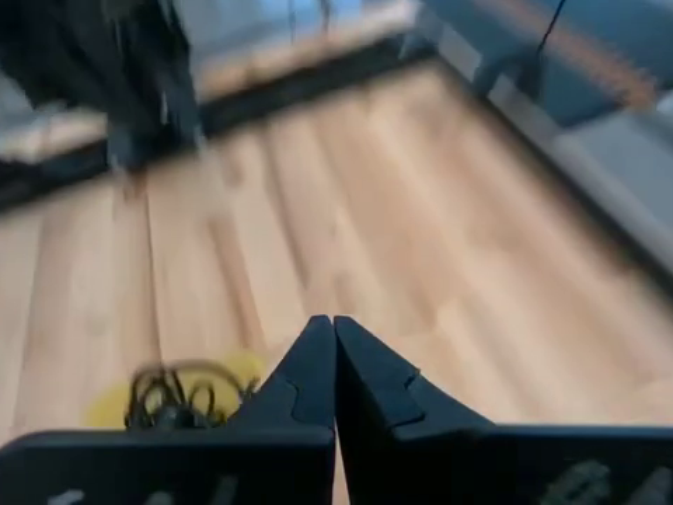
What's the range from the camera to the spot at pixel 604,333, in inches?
The depth is 14.1 inches.

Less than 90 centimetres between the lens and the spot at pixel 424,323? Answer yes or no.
Yes.

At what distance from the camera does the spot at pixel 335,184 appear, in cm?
Maybe 49.4 centimetres.

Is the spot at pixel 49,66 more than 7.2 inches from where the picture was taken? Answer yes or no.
Yes.

